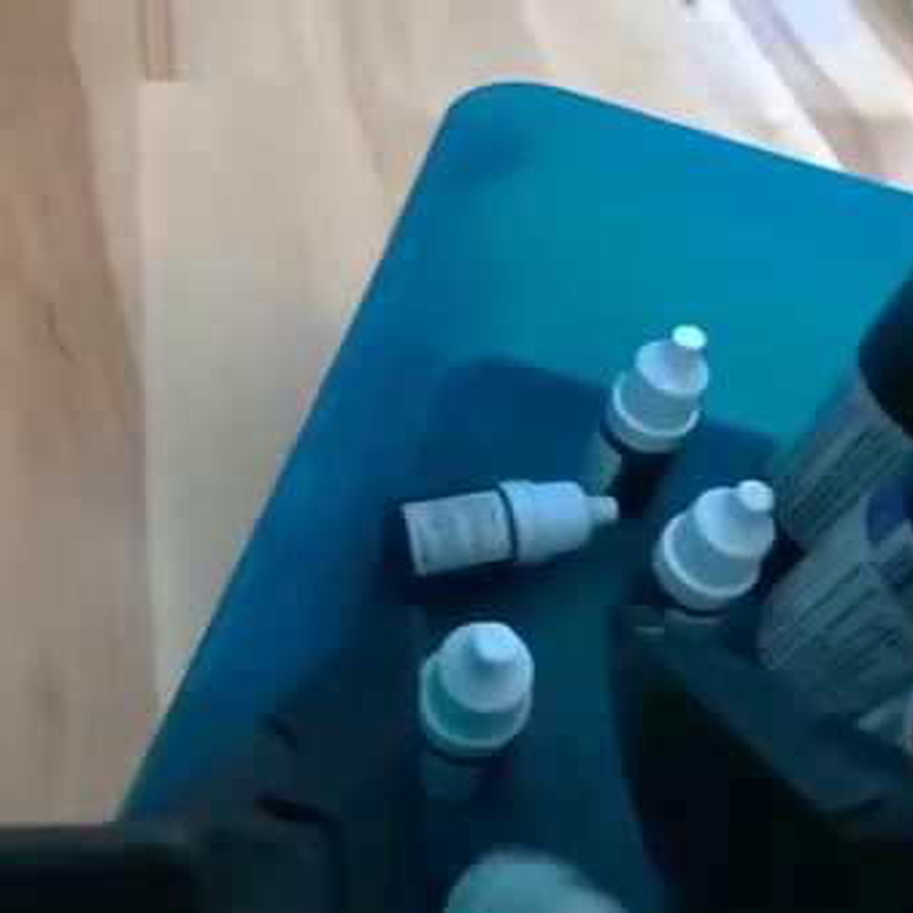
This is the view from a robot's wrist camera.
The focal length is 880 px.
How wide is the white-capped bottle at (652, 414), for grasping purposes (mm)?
17
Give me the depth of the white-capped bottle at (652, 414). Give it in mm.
170
